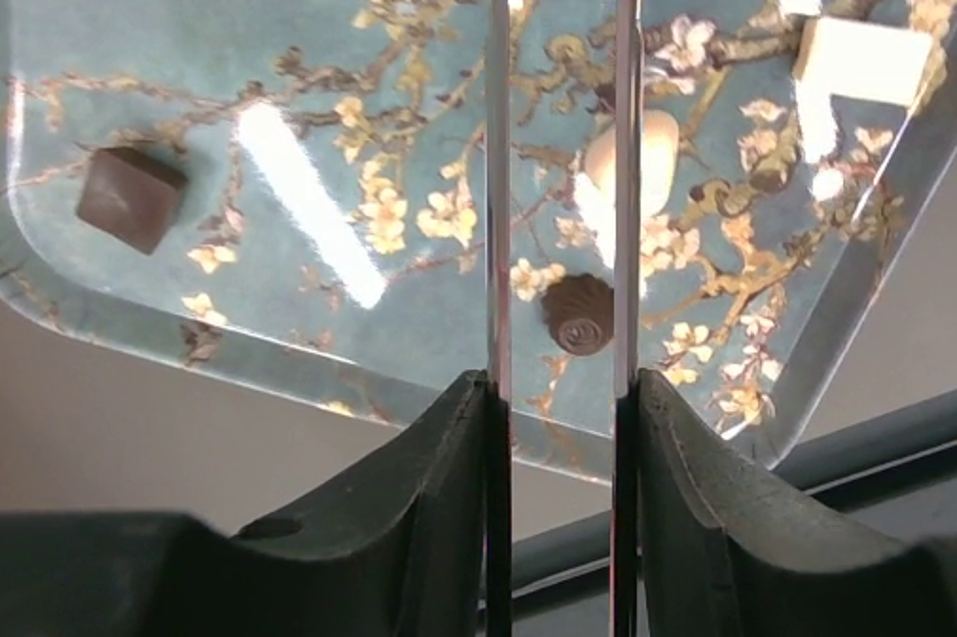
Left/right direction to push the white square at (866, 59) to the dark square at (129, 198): left.
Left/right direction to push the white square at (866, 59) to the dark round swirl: left.
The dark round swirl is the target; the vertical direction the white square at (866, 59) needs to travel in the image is down.
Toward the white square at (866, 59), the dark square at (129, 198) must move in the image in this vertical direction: up.
